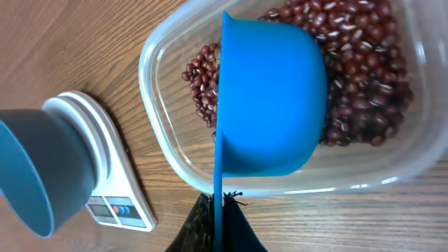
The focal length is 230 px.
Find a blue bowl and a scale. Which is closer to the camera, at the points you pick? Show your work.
Blue bowl: at (47, 176), depth ≈ 23.0 cm
Scale: at (117, 206), depth ≈ 33.4 cm
Depths: 23.0 < 33.4
Answer: blue bowl
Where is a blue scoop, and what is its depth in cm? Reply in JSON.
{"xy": [253, 110], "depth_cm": 9.7}
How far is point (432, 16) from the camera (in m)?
0.084
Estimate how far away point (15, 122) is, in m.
0.234
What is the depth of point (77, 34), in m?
0.293
